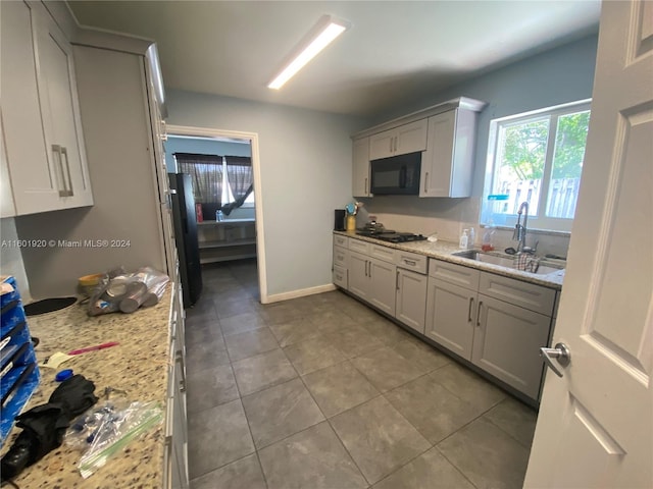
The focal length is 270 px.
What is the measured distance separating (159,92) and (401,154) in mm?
2325

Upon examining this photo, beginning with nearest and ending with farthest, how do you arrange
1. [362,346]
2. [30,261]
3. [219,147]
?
[30,261], [362,346], [219,147]

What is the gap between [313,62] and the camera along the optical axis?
2186mm

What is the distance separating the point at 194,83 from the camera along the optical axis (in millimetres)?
2572

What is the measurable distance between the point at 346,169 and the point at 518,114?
203cm

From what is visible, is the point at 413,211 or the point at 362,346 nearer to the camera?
the point at 362,346

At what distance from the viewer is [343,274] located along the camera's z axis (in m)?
3.71

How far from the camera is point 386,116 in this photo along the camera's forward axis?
355 centimetres

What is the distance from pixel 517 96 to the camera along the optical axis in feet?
7.39

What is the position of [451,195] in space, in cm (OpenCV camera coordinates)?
(119, -47, 254)

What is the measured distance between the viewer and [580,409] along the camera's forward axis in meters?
0.72

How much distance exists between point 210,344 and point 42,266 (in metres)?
1.49

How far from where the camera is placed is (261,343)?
261 centimetres

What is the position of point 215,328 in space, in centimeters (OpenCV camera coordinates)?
(-121, 92, 291)

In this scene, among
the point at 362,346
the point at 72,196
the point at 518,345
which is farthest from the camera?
the point at 362,346

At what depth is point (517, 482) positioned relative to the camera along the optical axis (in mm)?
1350

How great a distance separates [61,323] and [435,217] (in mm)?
3122

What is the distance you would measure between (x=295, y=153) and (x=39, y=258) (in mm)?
2583

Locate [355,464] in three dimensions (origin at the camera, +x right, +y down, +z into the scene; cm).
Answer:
(16, 120, 145)

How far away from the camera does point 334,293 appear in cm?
385

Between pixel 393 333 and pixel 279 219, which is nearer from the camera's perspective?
pixel 393 333

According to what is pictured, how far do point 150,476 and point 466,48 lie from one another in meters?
2.83
